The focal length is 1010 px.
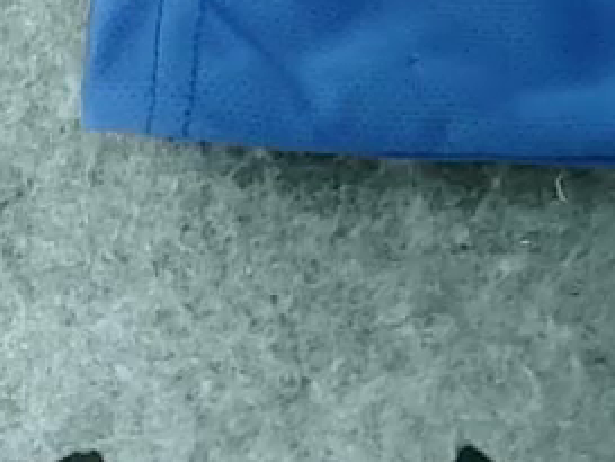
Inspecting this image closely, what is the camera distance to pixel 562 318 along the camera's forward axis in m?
0.196

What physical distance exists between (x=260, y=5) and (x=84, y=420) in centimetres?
8.4

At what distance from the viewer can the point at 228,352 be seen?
0.194 meters

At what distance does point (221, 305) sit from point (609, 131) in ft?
0.242

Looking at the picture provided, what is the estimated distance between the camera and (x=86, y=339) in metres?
0.193

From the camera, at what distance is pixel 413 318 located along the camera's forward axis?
0.195 m

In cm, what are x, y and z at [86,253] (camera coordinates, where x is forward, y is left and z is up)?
(19.2, 4.2, -0.4)

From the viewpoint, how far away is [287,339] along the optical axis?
194 millimetres

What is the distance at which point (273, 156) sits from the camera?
0.194m

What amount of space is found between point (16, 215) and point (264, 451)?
0.066 m

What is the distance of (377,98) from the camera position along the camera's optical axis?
180 millimetres

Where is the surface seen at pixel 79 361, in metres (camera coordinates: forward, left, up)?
(0.193, 0.044, -0.025)

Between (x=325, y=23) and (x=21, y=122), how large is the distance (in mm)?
60

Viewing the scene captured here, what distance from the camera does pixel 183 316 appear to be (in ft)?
0.634

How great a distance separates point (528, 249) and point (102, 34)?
8.7 cm

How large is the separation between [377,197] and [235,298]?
0.033 meters

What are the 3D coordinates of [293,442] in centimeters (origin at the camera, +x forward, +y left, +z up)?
(19.5, 0.2, -4.1)

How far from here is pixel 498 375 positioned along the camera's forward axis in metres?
0.196
